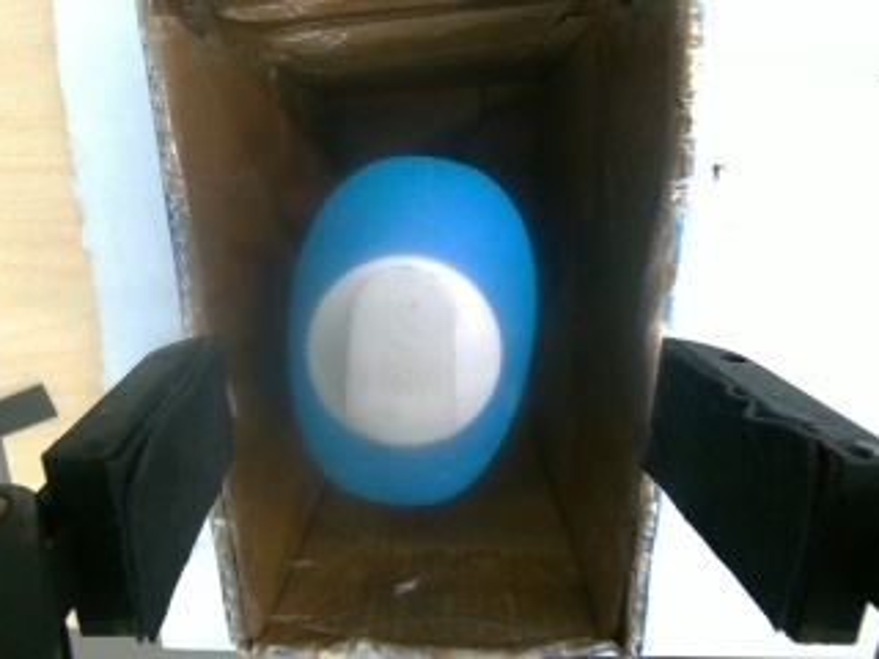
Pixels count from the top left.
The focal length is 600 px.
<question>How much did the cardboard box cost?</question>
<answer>Can't tell from the photo.</answer>
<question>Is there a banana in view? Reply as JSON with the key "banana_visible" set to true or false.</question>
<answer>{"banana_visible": false}</answer>
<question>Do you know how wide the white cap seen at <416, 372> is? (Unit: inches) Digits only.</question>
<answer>1.2</answer>
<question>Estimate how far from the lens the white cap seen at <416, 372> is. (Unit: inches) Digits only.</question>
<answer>3.8</answer>
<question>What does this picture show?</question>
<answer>A blue, oval-topped object with a round white part sits inside an open cardboard box, with black gripper fingers on either side.</answer>
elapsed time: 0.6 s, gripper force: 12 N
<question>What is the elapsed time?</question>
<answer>0.6 s</answer>
